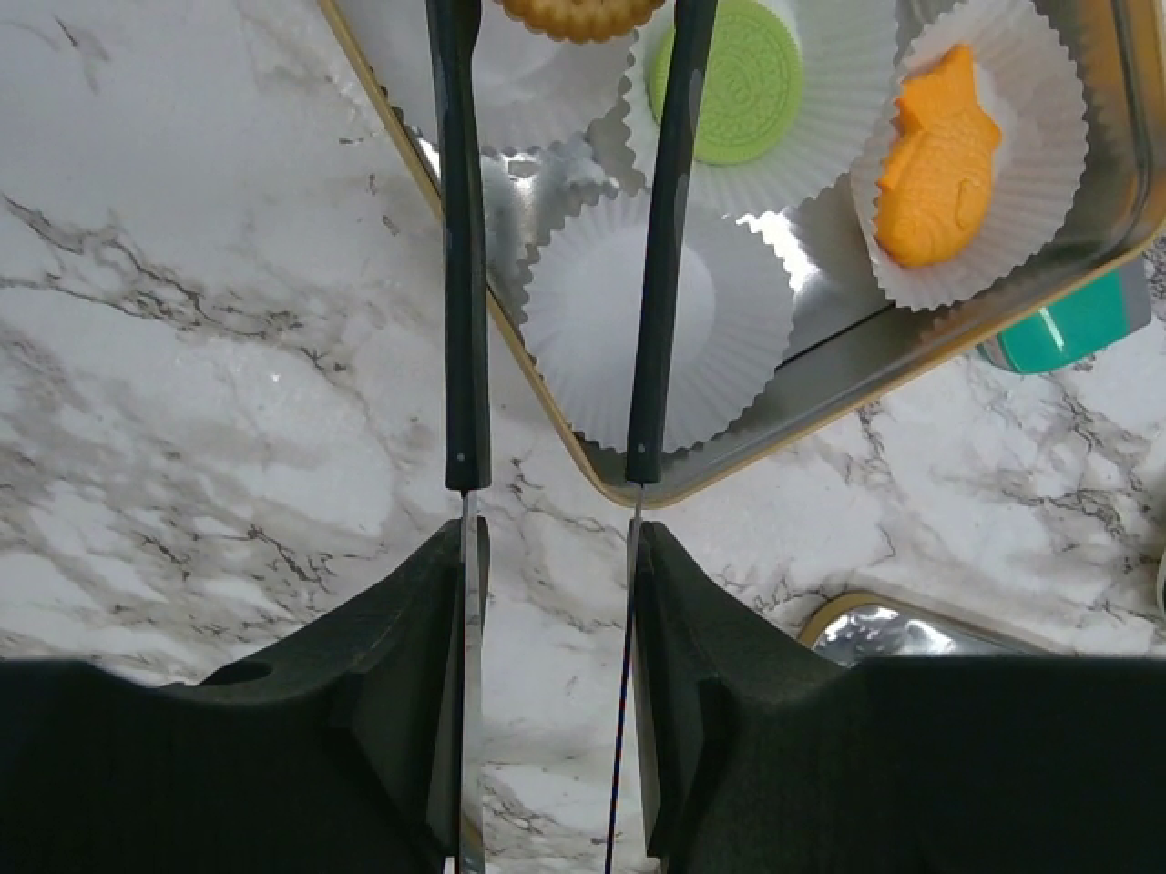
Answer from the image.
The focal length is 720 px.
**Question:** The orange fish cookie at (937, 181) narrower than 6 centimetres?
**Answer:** yes

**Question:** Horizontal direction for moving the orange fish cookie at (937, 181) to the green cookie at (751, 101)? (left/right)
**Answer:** left

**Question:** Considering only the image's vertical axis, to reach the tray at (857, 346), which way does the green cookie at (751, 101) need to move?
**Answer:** down

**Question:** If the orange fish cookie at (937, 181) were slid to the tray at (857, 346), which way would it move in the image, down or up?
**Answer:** down

